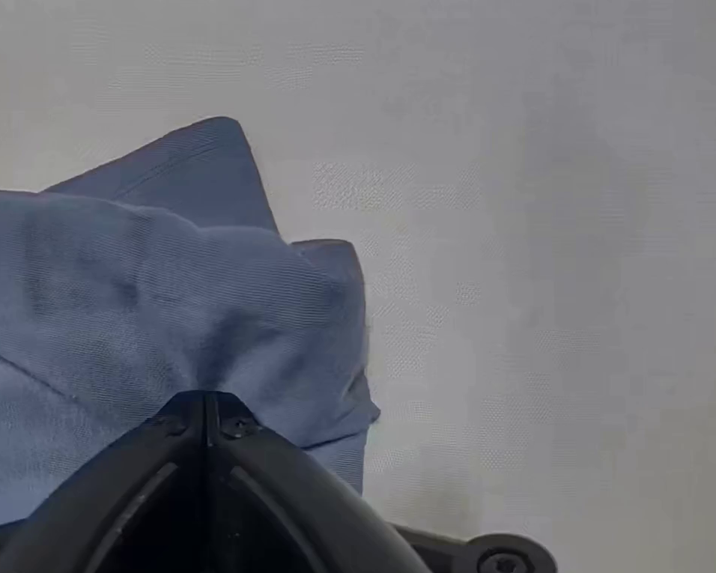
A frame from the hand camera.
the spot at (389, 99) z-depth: 6.8 inches
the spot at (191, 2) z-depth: 8.3 inches
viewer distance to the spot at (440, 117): 6.7 inches
